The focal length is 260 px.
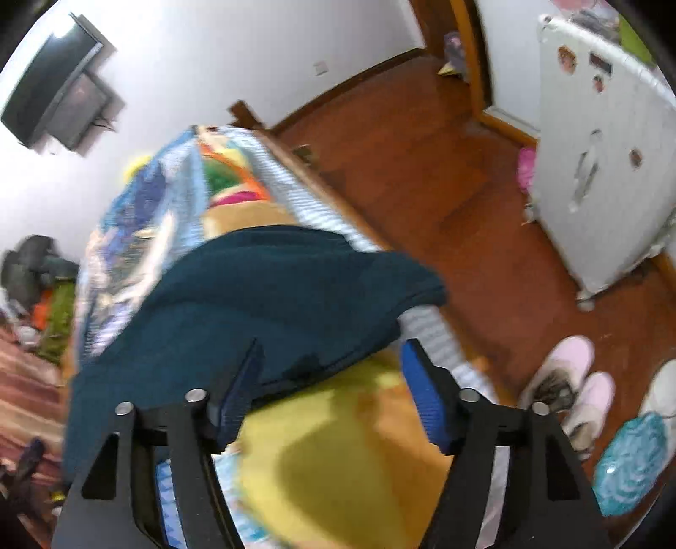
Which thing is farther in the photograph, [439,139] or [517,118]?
[439,139]

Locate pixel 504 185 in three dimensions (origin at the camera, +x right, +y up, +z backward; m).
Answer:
(0.649, 0.353, -0.774)

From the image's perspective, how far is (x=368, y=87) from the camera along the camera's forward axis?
4.555 feet

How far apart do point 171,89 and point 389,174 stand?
1.285 m

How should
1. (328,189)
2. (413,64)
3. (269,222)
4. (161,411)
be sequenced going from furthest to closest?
1. (413,64)
2. (328,189)
3. (269,222)
4. (161,411)

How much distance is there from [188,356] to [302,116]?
1.725 metres

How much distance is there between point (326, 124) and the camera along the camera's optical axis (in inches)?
53.01

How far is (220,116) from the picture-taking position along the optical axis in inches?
48.78

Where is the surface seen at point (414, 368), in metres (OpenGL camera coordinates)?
(0.033, -0.035, -0.095)

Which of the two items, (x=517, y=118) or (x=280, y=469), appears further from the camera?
(x=517, y=118)

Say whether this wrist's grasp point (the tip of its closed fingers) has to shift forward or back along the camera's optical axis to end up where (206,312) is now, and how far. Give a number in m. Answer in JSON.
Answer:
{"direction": "forward", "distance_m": 0.065}

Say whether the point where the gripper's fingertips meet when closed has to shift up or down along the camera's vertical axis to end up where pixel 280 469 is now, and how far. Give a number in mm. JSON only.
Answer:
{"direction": "down", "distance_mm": 61}

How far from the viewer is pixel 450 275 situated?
2.458 feet

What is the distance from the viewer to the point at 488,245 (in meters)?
0.730

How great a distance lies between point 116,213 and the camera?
0.651 m

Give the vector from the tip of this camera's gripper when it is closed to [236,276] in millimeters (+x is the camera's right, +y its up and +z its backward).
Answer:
(-74, 39, -64)

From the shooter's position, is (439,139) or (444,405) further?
(439,139)

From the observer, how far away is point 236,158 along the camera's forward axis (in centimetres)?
40.3

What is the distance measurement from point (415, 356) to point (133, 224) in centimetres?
80.1

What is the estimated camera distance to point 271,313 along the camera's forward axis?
17.8 centimetres

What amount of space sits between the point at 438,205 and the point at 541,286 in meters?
0.459

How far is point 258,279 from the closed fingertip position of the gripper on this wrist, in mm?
88

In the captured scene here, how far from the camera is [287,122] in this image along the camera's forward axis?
1.461 m

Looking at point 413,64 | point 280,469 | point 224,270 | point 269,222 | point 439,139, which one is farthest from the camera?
point 413,64

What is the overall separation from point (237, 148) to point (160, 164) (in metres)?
0.336

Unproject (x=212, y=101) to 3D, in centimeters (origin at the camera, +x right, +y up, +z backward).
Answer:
(-68.6, 103.6, -114.5)

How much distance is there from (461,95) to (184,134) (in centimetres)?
137.2
